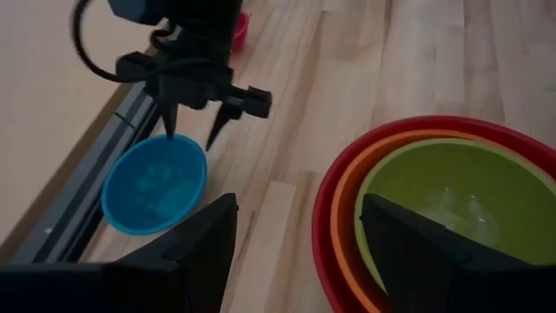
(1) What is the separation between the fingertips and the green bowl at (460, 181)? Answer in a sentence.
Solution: The Euclidean distance from the gripper fingertips to the green bowl at (460, 181) is 28.6 cm.
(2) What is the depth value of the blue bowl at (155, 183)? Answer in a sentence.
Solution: The camera depth at the blue bowl at (155, 183) is 44.1 cm.
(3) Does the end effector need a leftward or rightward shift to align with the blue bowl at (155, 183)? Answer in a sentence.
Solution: From the hand's current position, the blue bowl at (155, 183) is to the left.
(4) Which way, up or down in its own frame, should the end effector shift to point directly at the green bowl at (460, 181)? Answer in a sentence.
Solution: In the tool frame, the vertical direction toward the green bowl at (460, 181) is down.
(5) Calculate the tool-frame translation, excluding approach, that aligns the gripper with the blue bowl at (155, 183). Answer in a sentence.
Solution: Aligning the claw with the blue bowl at (155, 183) in the gripper frame takes 20.8 cm left and 12.9 cm down.
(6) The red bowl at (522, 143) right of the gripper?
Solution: Yes.
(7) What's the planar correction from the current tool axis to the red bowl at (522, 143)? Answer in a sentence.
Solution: The in-plane displacement from the gripper axis to the red bowl at (522, 143) amounts to 23.3 cm right and 2.5 cm down.
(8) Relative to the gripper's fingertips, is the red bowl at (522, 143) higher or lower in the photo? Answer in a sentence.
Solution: In the photo, the red bowl at (522, 143) appears higher than the gripper's fingertips.
